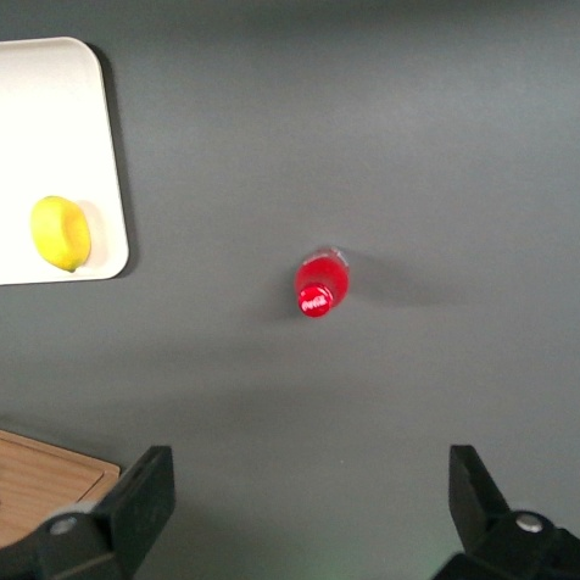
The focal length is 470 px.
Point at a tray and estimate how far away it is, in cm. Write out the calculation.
Position in the image: (15, 135)
Edge pixels: (22, 41), (36, 283)
Size in pixels = √((36 - 22)² + (283 - 41)²) = 242 px
Real size ≈ 27.0 cm
Distance = focal length · real size / size in pixels = 470 · 27.0 / 242 = 52.4 cm
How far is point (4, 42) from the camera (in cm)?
51.0
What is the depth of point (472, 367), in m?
0.57
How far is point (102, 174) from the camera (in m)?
0.53
